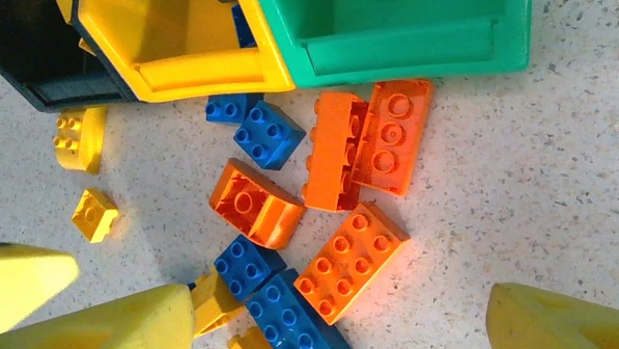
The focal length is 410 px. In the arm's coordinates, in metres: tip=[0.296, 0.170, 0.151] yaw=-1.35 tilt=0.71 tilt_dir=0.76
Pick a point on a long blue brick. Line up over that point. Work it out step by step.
Long blue brick: at (295, 331)
Where the gripper would land: (443, 249)
Gap right in the image ~ -0.081 m
Gap up in the image ~ -0.046 m
Image right, in the arm's axes = (cos(yaw), sin(yaw)) = (cos(-1.35), sin(-1.35)) = (0.219, -0.976)
Image up, in the arm's axes = (-sin(yaw), cos(yaw)) = (0.976, 0.219)
Move = gap right * image right + gap up * image up = -0.081 * (0.219, -0.976) + (-0.046) * (0.976, 0.219) = (-0.063, 0.069) m
New position = tip + move = (0.296, 0.170) + (-0.063, 0.069) = (0.233, 0.239) m
Distance to move = sqrt((-0.063)**2 + 0.069**2) = 0.093 m
Lined up before the move (within 0.02 m)? 0.093 >= 0.02, so no
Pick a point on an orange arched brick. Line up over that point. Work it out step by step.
Orange arched brick: at (254, 204)
Where the gripper would land: (443, 249)
Gap right in the image ~ -0.108 m
Gap up in the image ~ 0.026 m
Image right, in the arm's axes = (cos(yaw), sin(yaw)) = (cos(-1.35), sin(-1.35)) = (0.219, -0.976)
Image up, in the arm's axes = (-sin(yaw), cos(yaw)) = (0.976, 0.219)
Move = gap right * image right + gap up * image up = -0.108 * (0.219, -0.976) + 0.026 * (0.976, 0.219) = (0.002, 0.111) m
New position = tip + move = (0.296, 0.170) + (0.002, 0.111) = (0.298, 0.281) m
Distance to move = sqrt(0.002**2 + 0.111**2) = 0.111 m
Lined up before the move (within 0.02 m)? 0.111 >= 0.02, so no
